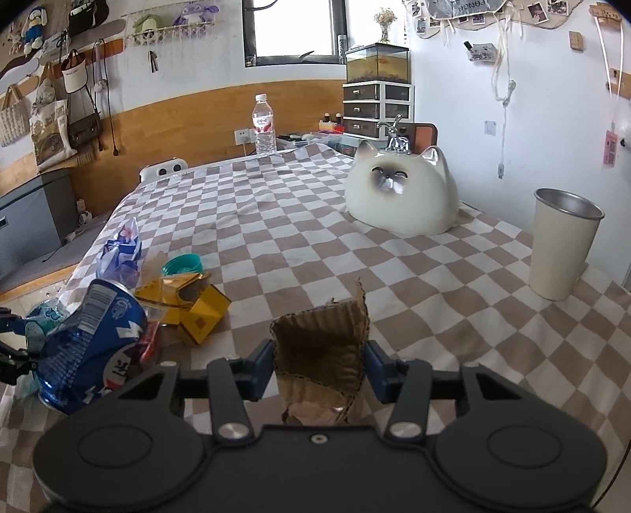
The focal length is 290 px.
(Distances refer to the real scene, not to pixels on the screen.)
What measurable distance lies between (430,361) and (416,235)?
0.212 metres

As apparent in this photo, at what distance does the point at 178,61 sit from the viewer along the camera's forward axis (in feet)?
3.613

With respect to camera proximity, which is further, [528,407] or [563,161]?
[563,161]

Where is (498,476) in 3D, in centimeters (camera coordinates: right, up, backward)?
(3.2, -3.7, -3.7)

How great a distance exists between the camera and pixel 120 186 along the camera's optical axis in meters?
1.286

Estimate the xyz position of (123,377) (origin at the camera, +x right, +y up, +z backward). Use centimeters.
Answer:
(-13.7, -7.1, -16.0)

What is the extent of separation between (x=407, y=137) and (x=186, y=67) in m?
1.450

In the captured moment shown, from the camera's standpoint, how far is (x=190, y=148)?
137.0 centimetres

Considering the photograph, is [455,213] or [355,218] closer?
[455,213]

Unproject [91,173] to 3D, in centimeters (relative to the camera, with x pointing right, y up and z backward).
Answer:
(-126.1, 54.9, -116.5)

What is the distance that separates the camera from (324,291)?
0.915 ft

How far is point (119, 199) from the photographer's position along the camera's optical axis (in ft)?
4.319

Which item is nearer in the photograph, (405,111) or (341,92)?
(405,111)

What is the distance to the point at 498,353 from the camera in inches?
7.57

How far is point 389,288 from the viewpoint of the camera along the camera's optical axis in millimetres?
276

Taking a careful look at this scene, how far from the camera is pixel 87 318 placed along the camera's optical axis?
0.149 meters

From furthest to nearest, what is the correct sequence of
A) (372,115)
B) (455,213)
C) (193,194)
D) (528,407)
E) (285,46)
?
1. (285,46)
2. (372,115)
3. (193,194)
4. (455,213)
5. (528,407)

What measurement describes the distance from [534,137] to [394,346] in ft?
3.083

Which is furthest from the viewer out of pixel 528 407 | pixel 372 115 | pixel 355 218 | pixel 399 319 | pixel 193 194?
pixel 372 115

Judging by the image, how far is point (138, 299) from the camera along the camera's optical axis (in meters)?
0.237

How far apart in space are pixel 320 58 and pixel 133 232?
1677 mm

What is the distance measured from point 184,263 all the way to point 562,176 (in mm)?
1005

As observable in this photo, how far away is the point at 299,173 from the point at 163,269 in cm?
46.7
